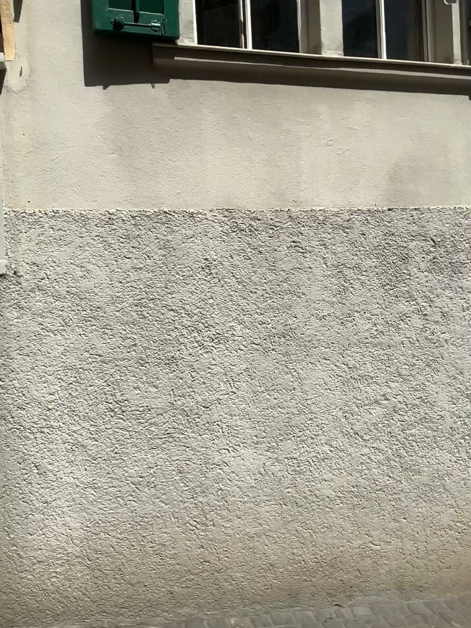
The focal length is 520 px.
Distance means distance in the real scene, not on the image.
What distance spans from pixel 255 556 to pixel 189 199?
1.78 meters

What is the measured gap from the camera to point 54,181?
7.59 feet

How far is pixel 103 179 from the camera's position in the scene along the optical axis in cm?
237

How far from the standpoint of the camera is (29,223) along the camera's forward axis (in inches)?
90.1

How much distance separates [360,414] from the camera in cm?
274

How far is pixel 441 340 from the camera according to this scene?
2846 mm

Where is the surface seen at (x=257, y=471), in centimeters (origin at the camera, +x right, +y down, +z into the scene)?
(10, 79, 259)

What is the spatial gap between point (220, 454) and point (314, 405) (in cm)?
53

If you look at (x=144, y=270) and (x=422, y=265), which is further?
(x=422, y=265)

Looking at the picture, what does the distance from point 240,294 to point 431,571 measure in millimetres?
1867

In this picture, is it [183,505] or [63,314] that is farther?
[183,505]

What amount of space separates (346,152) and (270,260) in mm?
692

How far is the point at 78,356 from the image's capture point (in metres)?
2.36

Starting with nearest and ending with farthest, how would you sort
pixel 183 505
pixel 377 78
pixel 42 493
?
pixel 42 493, pixel 183 505, pixel 377 78

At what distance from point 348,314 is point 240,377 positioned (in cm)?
65

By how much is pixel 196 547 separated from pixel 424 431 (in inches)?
52.8

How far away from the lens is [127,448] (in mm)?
2422

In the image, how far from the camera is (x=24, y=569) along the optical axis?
7.60ft

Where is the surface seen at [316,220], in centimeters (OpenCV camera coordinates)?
(40, -46, 264)

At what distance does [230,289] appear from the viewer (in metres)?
2.53

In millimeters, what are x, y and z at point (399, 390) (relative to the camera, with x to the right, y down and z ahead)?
(871, 415, 2791)

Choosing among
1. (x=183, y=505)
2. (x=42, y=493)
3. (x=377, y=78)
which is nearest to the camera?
(x=42, y=493)
